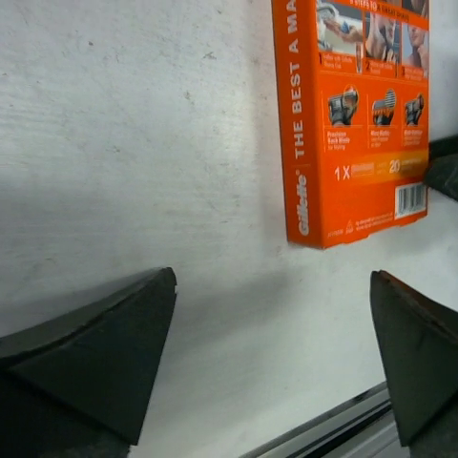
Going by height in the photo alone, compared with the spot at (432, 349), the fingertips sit higher.
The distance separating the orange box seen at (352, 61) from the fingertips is 0.106 m.
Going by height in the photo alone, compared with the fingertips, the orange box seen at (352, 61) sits higher.
